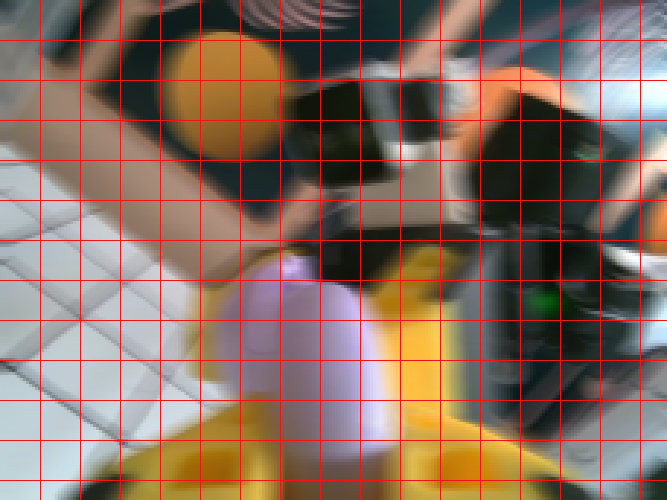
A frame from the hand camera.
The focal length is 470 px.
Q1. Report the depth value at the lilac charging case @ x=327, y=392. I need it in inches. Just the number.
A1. 2.7

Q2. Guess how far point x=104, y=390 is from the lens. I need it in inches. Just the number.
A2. 15.6

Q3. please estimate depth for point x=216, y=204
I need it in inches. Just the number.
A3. 27.3

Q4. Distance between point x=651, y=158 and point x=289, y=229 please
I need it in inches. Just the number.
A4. 21.0

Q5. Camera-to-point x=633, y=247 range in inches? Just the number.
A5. 28.1

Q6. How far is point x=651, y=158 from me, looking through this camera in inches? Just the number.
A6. 26.6

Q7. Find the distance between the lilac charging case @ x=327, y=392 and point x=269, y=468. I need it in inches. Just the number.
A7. 0.5

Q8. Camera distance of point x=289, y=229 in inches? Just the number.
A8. 27.7

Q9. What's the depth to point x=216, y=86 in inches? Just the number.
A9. 25.6

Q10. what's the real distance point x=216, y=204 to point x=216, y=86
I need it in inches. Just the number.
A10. 6.6

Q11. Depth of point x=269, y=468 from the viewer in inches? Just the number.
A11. 2.6

